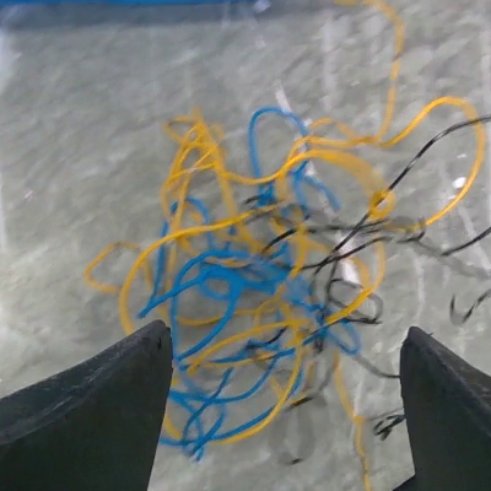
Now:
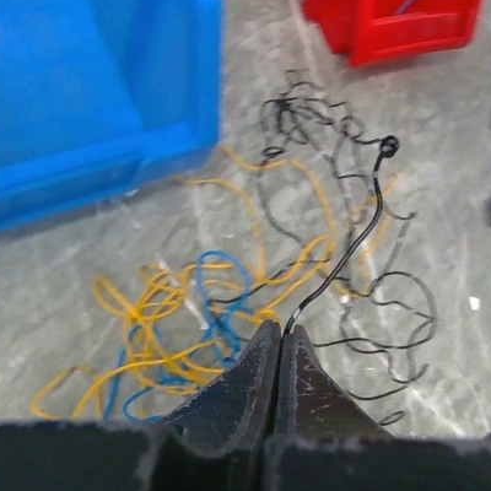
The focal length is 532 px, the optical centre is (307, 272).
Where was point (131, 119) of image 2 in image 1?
out of view
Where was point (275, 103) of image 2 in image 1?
out of view
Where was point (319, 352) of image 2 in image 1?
[421, 232]
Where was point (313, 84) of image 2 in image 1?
out of view
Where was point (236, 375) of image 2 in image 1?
on the gripper
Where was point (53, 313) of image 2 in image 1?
[161, 116]
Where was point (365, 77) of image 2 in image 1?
out of view
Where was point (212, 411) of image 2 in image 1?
on the gripper
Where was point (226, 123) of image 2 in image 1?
out of view
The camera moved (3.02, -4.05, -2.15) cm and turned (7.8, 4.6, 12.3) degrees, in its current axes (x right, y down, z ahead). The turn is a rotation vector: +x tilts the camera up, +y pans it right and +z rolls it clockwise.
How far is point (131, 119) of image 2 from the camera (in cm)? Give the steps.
In image 1: out of view, so can't triangulate
Estimated depth ≈ 30.0 cm
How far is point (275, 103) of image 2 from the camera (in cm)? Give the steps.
In image 1: out of view, so can't triangulate
Estimated depth ≈ 35.0 cm
